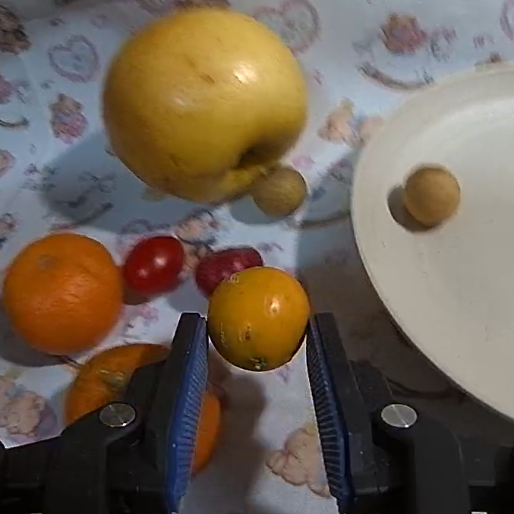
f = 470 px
If a crop box centered on the tan ball fruit @ (432,193) were slid until it was centered on the cherry tomato @ (152,262), would it slide right or left? Format: JSON
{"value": "left"}

Which appears later when sweeping across the photo from left to right, the small yellow-orange fruit @ (259,319) or the cherry tomato @ (152,262)? Format: JSON
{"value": "the small yellow-orange fruit"}

If you removed whichever of the small yellow-orange fruit @ (259,319) or the tan ball fruit @ (432,193) is further left in the image, which would remain? Format: JSON
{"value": "the tan ball fruit"}

Subtracting the camera distance of the cherry tomato @ (152,262) from that of the small yellow-orange fruit @ (259,319), is the result negative or positive? Format: JSON
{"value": "negative"}

